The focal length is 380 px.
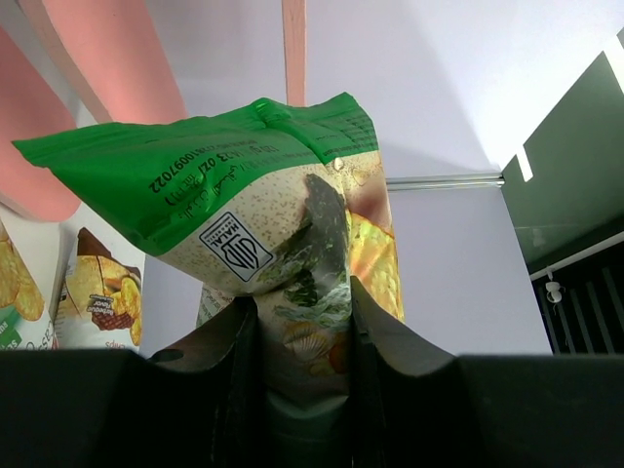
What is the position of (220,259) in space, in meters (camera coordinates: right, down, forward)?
(-0.022, 0.005, 0.091)

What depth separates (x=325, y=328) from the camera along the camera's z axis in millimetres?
94

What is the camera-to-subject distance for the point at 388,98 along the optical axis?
0.729 m

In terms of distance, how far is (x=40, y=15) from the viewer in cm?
24.3

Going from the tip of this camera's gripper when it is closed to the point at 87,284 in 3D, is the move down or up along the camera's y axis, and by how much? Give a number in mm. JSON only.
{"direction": "down", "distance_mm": 47}

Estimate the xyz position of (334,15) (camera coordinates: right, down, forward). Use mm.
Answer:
(32, -328, 556)

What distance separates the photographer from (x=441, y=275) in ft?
3.024

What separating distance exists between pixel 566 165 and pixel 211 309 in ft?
5.805

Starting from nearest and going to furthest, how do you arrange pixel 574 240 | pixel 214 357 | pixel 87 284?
pixel 214 357
pixel 87 284
pixel 574 240

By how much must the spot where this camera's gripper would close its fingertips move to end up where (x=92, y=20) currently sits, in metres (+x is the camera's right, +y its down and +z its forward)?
(-0.173, -0.190, 0.147)

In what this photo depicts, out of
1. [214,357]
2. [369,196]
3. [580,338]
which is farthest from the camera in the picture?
[580,338]

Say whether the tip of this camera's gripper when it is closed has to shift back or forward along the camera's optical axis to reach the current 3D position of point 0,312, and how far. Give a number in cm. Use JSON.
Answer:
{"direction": "forward", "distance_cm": 17.4}

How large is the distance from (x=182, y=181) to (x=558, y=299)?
2.718 m

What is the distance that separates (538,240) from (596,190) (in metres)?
0.352

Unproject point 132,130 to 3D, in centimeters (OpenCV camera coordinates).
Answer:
(-4.8, -2.9, 10.0)

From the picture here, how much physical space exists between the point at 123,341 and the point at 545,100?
894 millimetres

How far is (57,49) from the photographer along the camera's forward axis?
0.855 ft

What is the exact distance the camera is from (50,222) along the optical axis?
49.8 cm

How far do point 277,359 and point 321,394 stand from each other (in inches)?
0.54

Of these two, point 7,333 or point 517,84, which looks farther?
point 517,84

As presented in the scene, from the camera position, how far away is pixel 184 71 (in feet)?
2.070

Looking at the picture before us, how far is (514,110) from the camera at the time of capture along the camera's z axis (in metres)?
0.783

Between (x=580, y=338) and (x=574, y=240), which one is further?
(x=580, y=338)

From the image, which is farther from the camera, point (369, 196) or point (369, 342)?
point (369, 196)

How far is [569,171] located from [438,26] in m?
1.286

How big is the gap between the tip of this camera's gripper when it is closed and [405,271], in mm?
810

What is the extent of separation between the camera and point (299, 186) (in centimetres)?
9.4
